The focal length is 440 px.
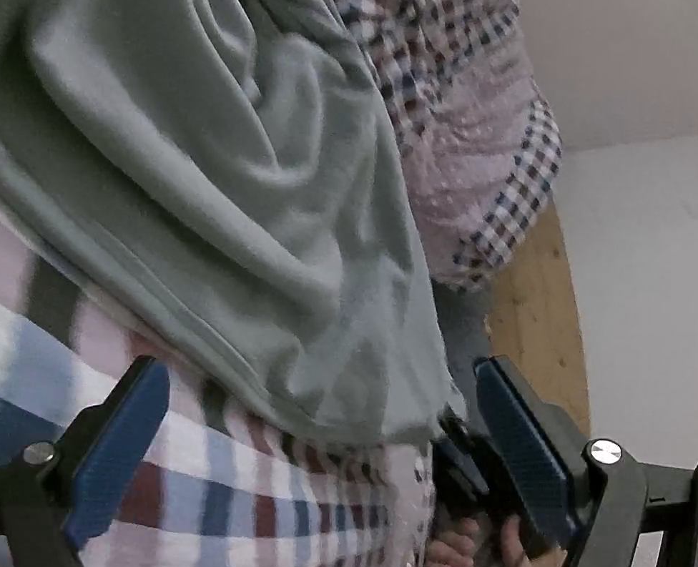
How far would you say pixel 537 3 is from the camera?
99.7 cm

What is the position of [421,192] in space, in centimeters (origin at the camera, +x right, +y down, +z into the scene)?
(13.4, -16.4, 78.3)

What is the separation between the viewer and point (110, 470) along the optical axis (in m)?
0.079

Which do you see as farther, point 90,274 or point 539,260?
point 539,260

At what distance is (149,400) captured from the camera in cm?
10.3

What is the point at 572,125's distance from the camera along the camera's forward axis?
137.9 centimetres

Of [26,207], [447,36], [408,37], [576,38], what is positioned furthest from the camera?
[576,38]

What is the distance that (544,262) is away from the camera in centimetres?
126.9

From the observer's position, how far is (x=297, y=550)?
9.06 inches

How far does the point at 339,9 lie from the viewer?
470mm

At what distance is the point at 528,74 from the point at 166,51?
99.3cm

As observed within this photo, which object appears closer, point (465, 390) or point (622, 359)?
point (465, 390)

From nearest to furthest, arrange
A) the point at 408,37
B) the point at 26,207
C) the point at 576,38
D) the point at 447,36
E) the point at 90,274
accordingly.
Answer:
the point at 26,207
the point at 90,274
the point at 408,37
the point at 447,36
the point at 576,38

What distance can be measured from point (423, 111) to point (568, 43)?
0.841m

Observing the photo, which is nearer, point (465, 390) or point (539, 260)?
point (465, 390)

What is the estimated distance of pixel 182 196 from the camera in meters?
0.144

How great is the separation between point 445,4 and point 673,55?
42.32 inches

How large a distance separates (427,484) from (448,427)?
38.4 cm

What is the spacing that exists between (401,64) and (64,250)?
23.41 inches

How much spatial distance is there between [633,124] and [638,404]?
3.330ft

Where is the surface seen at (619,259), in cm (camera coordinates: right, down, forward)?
(88.3, -5.8, 123.4)

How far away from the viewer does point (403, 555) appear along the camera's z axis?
0.491 metres

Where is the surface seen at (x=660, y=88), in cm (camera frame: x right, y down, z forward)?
(114.6, -66.0, 117.3)
